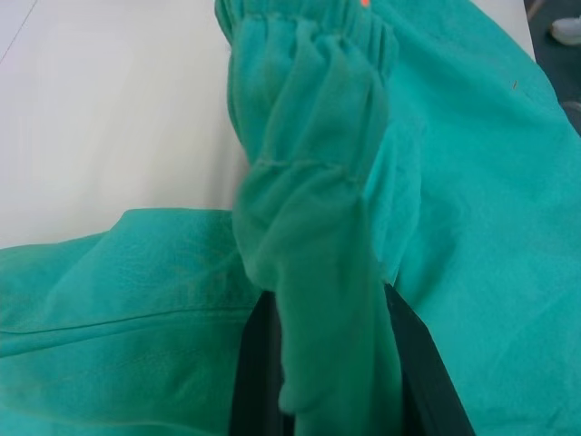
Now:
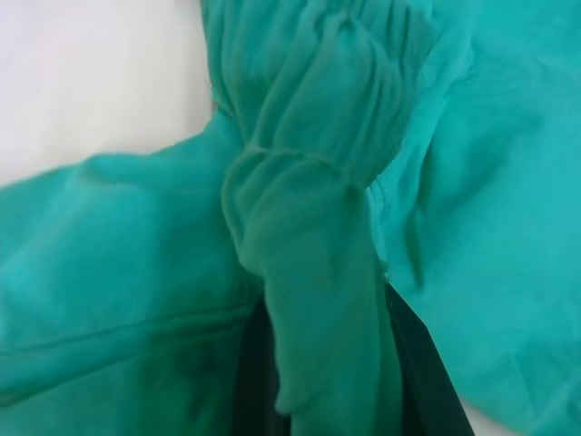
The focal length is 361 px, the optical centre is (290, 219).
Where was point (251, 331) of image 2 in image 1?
on the gripper
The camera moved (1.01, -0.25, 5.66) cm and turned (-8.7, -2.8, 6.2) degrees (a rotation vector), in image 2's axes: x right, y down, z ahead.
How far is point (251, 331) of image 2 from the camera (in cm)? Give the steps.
Match in image 1: it moves with the camera, so can't triangulate
Depth by eye: about 6.4 cm
